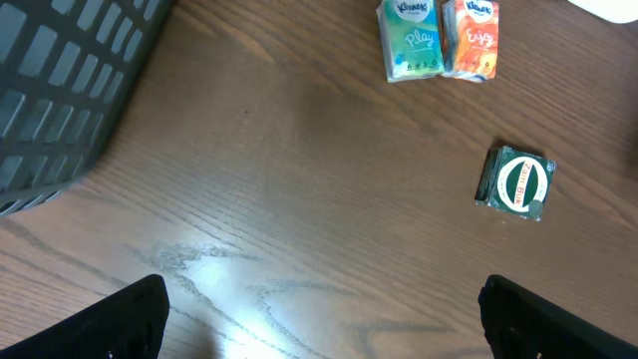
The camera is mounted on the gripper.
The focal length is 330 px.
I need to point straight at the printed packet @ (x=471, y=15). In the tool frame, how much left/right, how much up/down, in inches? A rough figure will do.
6 in right; 3 in up
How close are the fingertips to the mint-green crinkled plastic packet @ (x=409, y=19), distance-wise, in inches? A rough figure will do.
11 in
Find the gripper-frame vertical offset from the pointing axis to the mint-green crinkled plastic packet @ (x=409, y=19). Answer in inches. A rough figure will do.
3 in up
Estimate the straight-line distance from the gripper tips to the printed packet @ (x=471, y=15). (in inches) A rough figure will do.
12 in
